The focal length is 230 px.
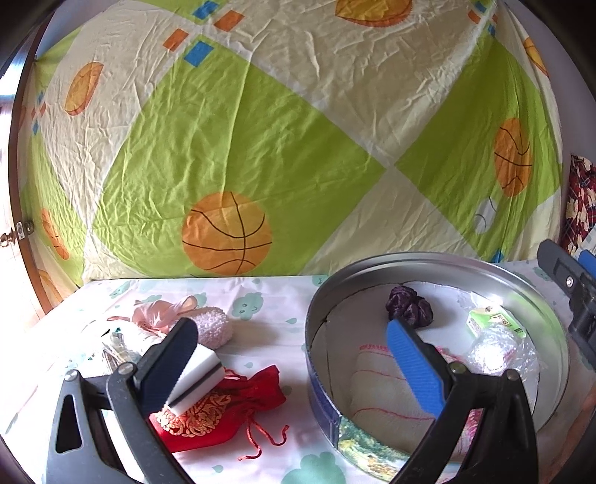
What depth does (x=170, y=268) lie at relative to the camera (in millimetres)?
380

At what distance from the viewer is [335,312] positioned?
253 mm

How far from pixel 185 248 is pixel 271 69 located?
0.303 meters

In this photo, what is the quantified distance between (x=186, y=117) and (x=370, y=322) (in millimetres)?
363

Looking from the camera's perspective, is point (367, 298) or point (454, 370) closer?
point (454, 370)

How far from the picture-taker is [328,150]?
0.277 m

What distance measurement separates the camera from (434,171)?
0.294 metres

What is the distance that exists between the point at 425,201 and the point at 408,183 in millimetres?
49

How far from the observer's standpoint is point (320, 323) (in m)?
0.233

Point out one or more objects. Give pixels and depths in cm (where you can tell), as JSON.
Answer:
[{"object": "green tissue packet", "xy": [490, 319]}, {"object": "crumpled clear plastic bag", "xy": [499, 352]}, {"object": "round metal tin", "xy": [551, 313]}, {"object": "dark purple scrunchie", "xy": [410, 307], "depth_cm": 21.8}, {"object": "pink fluffy puff", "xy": [214, 322], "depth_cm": 23.2}, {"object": "pink satin pouch", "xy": [157, 317], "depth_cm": 22.7}]

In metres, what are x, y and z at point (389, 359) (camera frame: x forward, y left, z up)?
(0.164, -0.083, -0.088)

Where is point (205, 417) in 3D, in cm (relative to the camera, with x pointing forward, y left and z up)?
(12.8, 6.4, -12.0)

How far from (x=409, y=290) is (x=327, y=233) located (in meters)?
0.154

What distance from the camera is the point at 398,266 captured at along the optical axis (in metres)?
0.281

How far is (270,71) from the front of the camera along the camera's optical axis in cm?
23.0

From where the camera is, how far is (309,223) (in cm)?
33.6

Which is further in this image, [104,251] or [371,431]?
[104,251]

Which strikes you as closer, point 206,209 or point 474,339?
point 474,339
